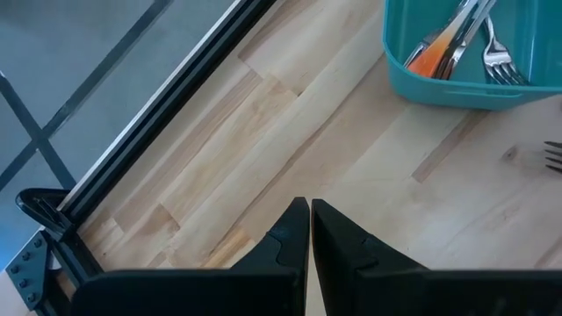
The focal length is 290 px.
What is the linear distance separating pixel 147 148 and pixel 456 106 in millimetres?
319

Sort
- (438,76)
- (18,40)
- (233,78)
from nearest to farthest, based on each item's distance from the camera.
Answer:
1. (438,76)
2. (233,78)
3. (18,40)

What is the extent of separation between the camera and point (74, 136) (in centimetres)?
137.8

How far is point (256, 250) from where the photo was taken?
0.065 meters

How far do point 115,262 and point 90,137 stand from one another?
4.237 feet

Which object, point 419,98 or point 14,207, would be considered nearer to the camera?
point 419,98

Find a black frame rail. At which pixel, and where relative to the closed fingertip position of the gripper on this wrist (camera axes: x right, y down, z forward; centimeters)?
(168, 105), offset (-13.4, -7.8, 19.6)

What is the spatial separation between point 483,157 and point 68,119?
1.714 meters

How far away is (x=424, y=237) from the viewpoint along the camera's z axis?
0.247m

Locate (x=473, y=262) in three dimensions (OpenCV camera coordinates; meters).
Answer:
(0.160, 0.085, 0.236)

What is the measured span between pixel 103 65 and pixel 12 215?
87.2 centimetres

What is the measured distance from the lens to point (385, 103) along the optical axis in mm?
271

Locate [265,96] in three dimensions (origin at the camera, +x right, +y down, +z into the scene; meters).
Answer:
(-0.019, -0.068, 0.301)

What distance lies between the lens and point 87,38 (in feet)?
4.766

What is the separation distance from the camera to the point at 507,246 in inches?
9.15

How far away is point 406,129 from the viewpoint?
0.865ft

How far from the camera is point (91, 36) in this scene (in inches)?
56.96

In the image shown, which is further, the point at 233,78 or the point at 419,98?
the point at 233,78
